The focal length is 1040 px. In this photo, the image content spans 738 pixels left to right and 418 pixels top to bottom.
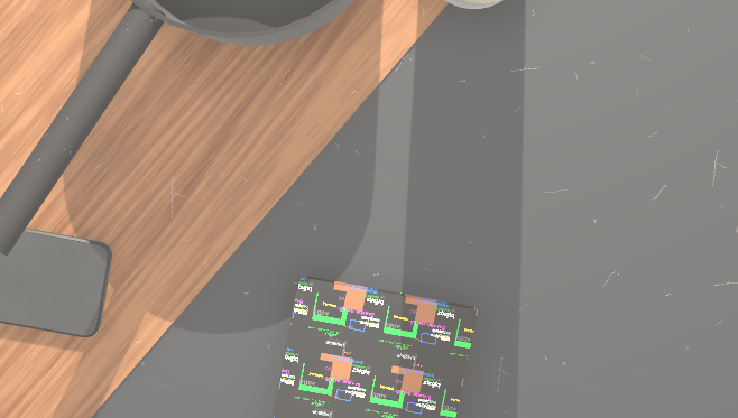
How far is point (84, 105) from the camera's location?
615 mm

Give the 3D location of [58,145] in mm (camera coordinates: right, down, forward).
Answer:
(-182, -38, 612)

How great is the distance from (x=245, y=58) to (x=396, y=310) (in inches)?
8.32

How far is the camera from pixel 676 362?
771 millimetres

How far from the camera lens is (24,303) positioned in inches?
29.32

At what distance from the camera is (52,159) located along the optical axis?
611mm

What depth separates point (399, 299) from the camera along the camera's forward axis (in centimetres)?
74.9

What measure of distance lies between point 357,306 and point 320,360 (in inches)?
1.88

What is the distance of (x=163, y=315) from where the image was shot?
756 mm

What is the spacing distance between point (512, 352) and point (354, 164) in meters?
0.18

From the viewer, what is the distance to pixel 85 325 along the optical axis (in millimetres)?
747

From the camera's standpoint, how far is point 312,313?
2.455 ft

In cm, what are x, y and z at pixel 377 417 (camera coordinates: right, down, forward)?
(0.6, 15.3, 75.7)

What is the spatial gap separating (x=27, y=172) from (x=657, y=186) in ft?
1.44

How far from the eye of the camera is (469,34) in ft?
2.44

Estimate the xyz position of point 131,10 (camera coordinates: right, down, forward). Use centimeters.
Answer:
(-14.3, -11.9, 62.5)
